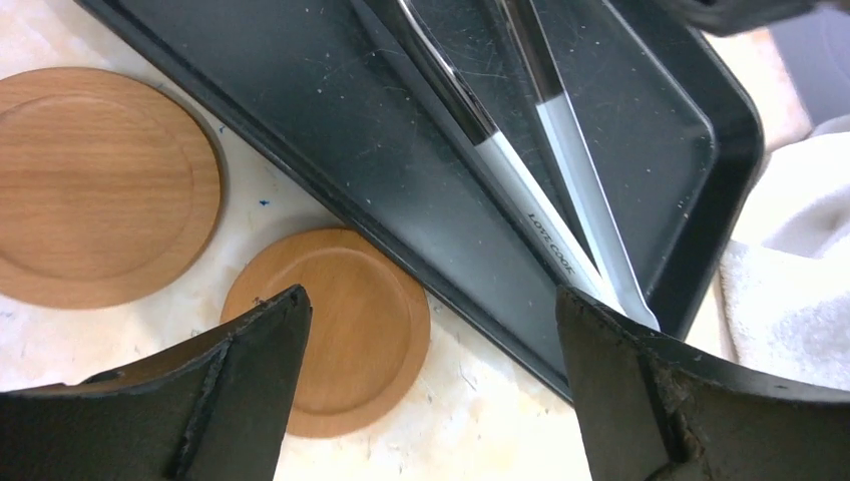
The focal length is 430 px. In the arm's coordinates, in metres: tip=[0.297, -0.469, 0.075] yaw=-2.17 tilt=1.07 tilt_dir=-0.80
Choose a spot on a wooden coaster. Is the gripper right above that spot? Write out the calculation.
Wooden coaster: pixel (110, 180)
Spot straight below the gripper: (391, 300)
Error right in the image ≈ -0.113 m
Error up in the image ≈ 0.044 m
Image right, in the arm's axes = (cos(yaw), sin(yaw)) = (cos(-2.17), sin(-2.17)) = (-0.564, -0.826)
Image up, in the arm's axes = (-sin(yaw), cos(yaw)) = (0.826, -0.564)
Move = error right · image right + error up · image up = -0.113 · (-0.564, -0.826) + 0.044 · (0.826, -0.564) = (0.100, 0.069) m
New position = tip + move = (0.297, -0.469) + (0.100, 0.069) = (0.397, -0.400) m
Distance to move = √(0.100² + 0.069²) = 0.121 m
Lined up (within 0.02 m)? 0.121 ≥ 0.02, so no
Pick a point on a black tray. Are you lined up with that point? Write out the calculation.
Black tray: pixel (276, 60)
Spot straight below the gripper: (391, 300)
Error right in the image ≈ -0.057 m
Error up in the image ≈ 0.106 m
Image right, in the arm's axes = (cos(yaw), sin(yaw)) = (cos(-2.17), sin(-2.17)) = (-0.564, -0.826)
Image up, in the arm's axes = (-sin(yaw), cos(yaw)) = (0.826, -0.564)
Move = error right · image right + error up · image up = -0.057 · (-0.564, -0.826) + 0.106 · (0.826, -0.564) = (0.120, -0.013) m
New position = tip + move = (0.297, -0.469) + (0.120, -0.013) = (0.417, -0.482) m
Distance to move = √(0.120² + (-0.013)²) = 0.121 m
Lined up (within 0.02 m)? 0.121 ≥ 0.02, so no
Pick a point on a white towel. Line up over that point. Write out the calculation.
White towel: pixel (786, 260)
Spot straight below the gripper: (391, 300)
Error right in the image ≈ 0.243 m
Error up in the image ≈ 0.028 m
Image right, in the arm's axes = (cos(yaw), sin(yaw)) = (cos(-2.17), sin(-2.17)) = (-0.564, -0.826)
Image up, in the arm's axes = (-sin(yaw), cos(yaw)) = (0.826, -0.564)
Move = error right · image right + error up · image up = 0.243 · (-0.564, -0.826) + 0.028 · (0.826, -0.564) = (-0.114, -0.217) m
New position = tip + move = (0.297, -0.469) + (-0.114, -0.217) = (0.183, -0.686) m
Distance to move = √((-0.114)² + (-0.217)²) = 0.245 m
Lined up before the move (within 0.02 m)? 0.245 ≥ 0.02, so no
